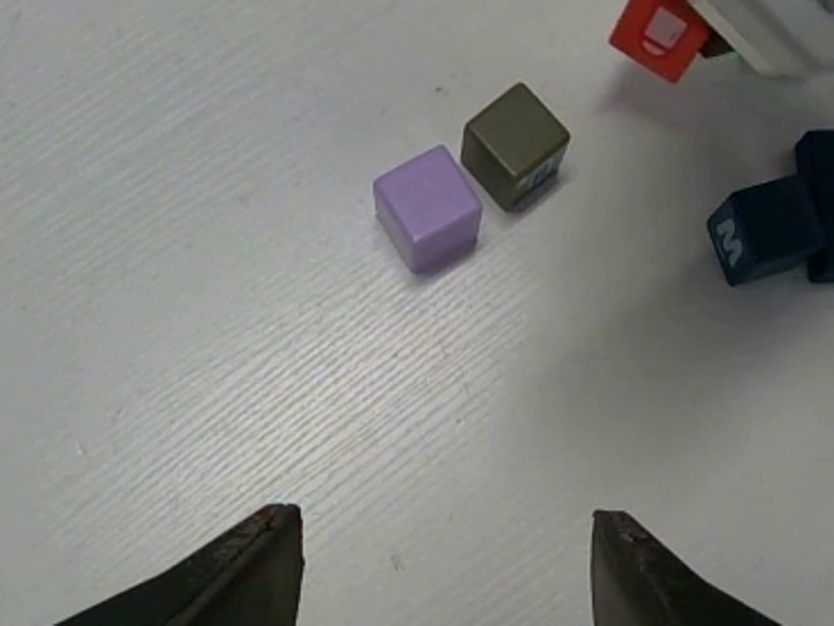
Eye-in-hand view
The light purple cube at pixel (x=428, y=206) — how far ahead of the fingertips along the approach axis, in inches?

7.1

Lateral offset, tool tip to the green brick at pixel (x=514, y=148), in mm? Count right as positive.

19

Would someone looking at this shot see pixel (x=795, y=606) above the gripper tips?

Nope.

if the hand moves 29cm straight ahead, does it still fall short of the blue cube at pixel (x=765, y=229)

Nope.

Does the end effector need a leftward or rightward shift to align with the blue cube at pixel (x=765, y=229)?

right

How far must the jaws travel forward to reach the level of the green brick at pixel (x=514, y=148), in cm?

20.3

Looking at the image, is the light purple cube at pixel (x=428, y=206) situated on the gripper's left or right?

left

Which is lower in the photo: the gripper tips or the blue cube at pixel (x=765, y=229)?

The gripper tips.

